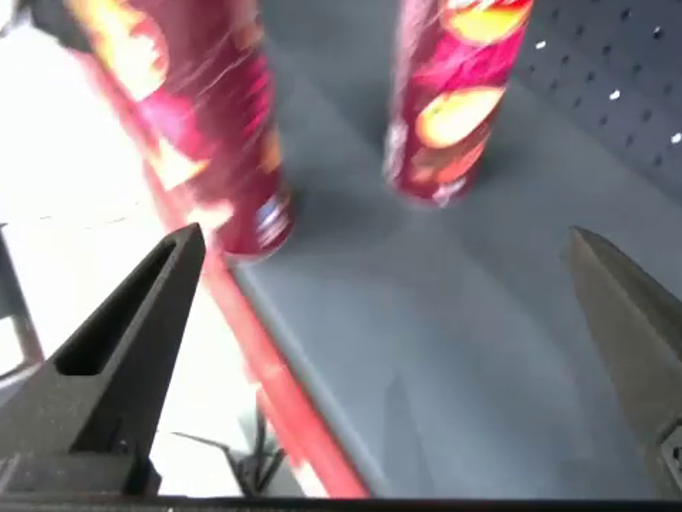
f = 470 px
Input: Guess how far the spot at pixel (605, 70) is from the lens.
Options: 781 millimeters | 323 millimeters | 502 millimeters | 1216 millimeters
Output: 323 millimeters
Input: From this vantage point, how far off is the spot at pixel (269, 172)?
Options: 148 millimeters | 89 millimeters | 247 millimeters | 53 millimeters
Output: 247 millimeters
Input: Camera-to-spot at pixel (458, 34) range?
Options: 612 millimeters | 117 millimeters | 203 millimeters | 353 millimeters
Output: 203 millimeters
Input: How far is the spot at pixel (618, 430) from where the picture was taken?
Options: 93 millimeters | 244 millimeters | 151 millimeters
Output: 244 millimeters
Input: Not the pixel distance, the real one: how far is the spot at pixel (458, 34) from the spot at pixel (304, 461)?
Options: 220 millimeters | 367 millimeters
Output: 220 millimeters
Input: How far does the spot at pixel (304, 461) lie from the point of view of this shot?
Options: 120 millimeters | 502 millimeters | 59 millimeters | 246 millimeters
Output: 246 millimeters
